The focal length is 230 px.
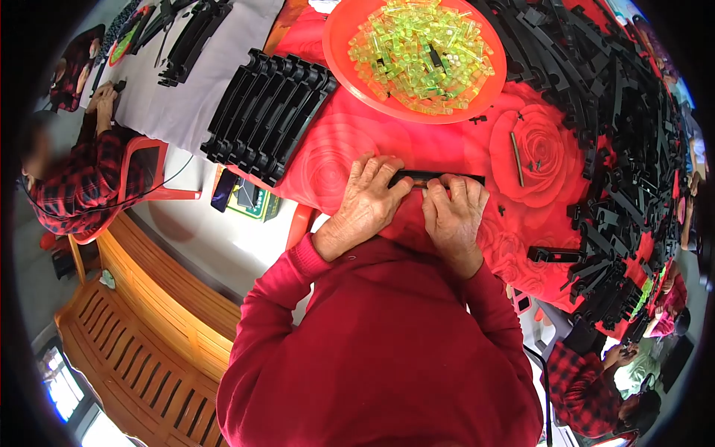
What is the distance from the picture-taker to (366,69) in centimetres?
27.0

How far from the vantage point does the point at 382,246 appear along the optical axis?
1.289ft

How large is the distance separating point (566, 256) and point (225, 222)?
1260 mm

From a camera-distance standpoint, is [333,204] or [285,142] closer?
[285,142]

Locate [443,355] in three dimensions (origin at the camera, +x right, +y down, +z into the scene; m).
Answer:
(0.080, 0.127, 0.203)

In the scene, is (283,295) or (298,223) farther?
(298,223)

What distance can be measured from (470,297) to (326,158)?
0.997ft

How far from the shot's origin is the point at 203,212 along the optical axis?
93.9cm

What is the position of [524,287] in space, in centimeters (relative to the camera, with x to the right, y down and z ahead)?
(35.2, 12.3, 40.7)

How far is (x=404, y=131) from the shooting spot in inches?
12.46

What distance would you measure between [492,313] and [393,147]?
30.3 centimetres

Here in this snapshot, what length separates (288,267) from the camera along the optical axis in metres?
0.314

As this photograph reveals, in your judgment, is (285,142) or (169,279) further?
(169,279)

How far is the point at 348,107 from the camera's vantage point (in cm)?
30.8

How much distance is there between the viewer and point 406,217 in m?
0.353

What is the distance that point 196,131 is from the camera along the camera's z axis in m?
0.310

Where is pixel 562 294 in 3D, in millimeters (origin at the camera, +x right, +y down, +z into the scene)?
(506, 159, 408)

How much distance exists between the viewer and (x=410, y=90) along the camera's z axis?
0.277m

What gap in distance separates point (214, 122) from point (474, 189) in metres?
0.413

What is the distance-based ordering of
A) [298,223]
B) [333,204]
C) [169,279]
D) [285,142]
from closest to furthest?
[285,142] < [333,204] < [298,223] < [169,279]

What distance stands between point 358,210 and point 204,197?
3.344ft

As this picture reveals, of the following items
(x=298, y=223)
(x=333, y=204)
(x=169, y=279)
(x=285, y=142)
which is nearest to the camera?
(x=285, y=142)

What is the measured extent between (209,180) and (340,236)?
3.118 ft
